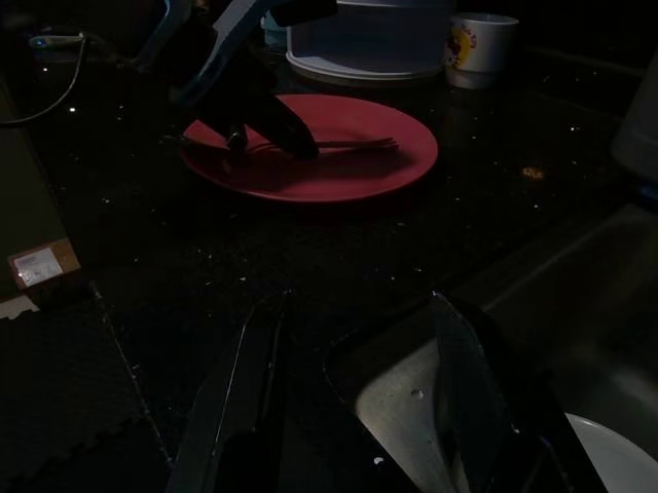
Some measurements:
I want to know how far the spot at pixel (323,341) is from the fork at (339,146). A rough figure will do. Roughly 0.23 m
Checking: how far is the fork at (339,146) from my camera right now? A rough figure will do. Roughly 0.39 m
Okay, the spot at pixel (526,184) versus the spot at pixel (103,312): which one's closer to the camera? The spot at pixel (103,312)
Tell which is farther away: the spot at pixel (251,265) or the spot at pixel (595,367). The spot at pixel (595,367)
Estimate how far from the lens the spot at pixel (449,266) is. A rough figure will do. Roughly 0.27 m
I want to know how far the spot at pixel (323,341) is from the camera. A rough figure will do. Roughly 0.21 m
